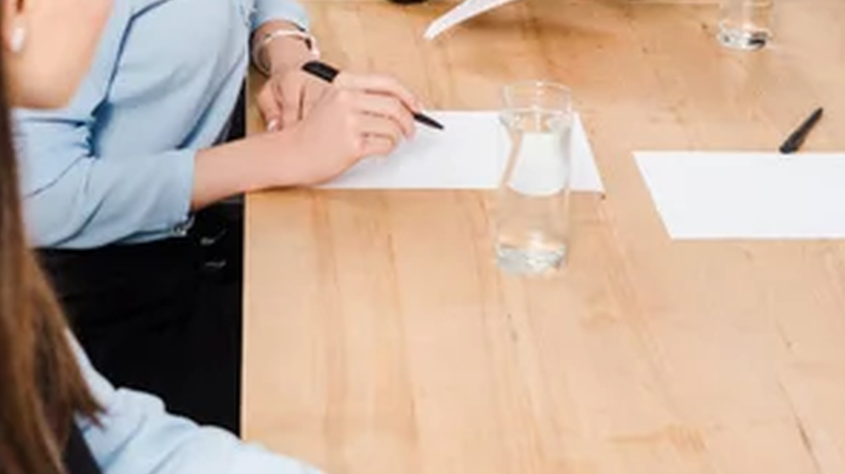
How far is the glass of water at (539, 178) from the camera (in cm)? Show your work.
Edge pixels: (538, 83), (529, 275)
Actual size ≈ 15.2 cm
Size in the image = sqrt((538 - 529)^2 + (275 - 83)^2) = 192 px
Focal length ≈ 2020 px
Distance from the camera = focal length * actual size / size in the image = 2020 * 15.2 / 192 = 159.9 cm
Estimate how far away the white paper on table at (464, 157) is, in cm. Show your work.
Edge pixels: (326, 187), (601, 193)
Actual size ≈ 24.2 cm
Size in the image = sqrt((601 - 326)^2 + (193 - 187)^2) = 275 px
Distance from the camera = focal length * actual size / size in the image = 2020 * 24.2 / 275 = 177.8 cm
